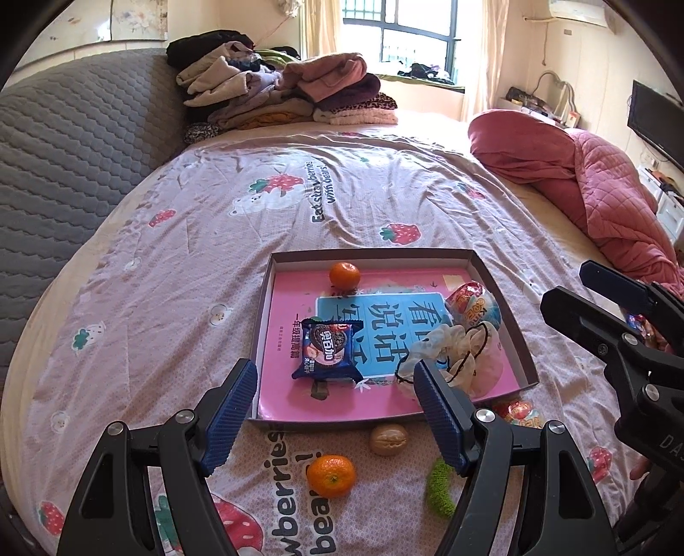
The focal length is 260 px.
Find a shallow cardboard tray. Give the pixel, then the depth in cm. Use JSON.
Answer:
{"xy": [376, 255], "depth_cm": 36.1}

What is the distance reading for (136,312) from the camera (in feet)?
0.983

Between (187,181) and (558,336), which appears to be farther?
(187,181)

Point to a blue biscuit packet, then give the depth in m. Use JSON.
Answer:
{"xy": [328, 350], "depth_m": 0.255}

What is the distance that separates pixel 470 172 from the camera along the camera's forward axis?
0.598m

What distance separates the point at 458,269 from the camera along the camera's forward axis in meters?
0.368

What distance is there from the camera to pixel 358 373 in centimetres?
24.3

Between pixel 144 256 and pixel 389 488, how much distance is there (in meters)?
0.496

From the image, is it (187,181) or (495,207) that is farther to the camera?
(187,181)

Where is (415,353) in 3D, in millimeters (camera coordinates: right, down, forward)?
(78, 60, 253)

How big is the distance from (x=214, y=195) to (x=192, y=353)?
0.380 m

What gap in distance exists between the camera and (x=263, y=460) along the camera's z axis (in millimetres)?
199

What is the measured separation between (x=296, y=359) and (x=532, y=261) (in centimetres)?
44.2

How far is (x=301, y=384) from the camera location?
0.831 ft

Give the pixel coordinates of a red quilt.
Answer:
(599,184)

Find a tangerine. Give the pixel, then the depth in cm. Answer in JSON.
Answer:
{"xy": [344, 275], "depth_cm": 32.4}

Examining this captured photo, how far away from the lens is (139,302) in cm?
31.1

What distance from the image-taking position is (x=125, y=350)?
10.19 inches

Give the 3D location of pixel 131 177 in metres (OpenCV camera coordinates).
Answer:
(-0.690, -0.388, 0.615)

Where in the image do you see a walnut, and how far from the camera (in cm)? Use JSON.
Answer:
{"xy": [388, 439], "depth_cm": 19.4}

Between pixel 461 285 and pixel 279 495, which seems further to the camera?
pixel 461 285

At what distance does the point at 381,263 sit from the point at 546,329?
268mm

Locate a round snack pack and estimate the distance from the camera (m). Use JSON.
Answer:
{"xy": [473, 304], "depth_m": 0.264}
